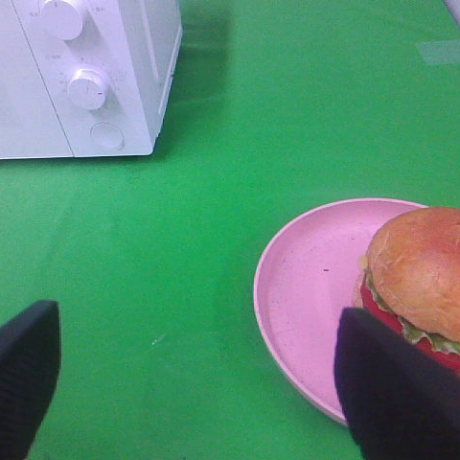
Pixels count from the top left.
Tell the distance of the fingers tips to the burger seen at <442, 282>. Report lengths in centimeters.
22.2 cm

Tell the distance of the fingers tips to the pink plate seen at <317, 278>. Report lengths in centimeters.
31.1 cm

